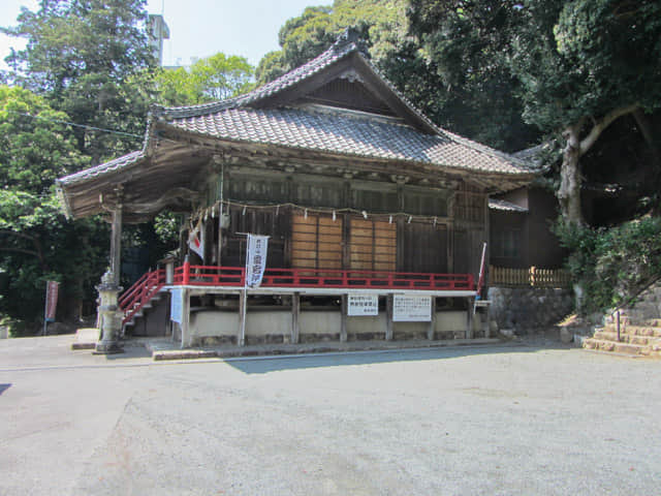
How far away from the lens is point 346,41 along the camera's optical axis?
16.5m

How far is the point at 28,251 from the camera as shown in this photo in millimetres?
23766

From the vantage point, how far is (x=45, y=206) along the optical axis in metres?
23.3

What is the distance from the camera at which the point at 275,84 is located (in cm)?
1597

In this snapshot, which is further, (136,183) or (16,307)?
(16,307)

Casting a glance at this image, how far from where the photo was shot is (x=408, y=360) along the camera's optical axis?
11.4 metres

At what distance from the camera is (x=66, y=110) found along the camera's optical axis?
28.5 meters

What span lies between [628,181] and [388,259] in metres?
13.9

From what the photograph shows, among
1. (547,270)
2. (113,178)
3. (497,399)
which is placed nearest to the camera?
(497,399)

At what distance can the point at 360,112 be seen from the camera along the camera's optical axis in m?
16.9

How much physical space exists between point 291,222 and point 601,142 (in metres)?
17.2

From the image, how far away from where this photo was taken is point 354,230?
15.1 meters

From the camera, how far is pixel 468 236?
55.5 feet

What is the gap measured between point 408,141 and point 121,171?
934 centimetres

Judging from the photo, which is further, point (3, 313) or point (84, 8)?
point (84, 8)

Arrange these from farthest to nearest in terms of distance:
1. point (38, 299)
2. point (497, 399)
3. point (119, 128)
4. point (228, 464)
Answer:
point (119, 128) > point (38, 299) > point (497, 399) > point (228, 464)

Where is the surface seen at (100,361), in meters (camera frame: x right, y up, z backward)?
(-5.57, -2.74, -11.10)

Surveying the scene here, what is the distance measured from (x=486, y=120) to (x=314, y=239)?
58.3 ft

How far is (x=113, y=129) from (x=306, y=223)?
21.4 m

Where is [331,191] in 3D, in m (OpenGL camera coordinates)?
(0.02, 1.82, -14.85)

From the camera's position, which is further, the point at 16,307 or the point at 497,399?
the point at 16,307

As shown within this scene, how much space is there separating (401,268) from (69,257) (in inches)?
722

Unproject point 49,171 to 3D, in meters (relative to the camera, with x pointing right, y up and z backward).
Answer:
(-15.40, 4.21, -25.08)
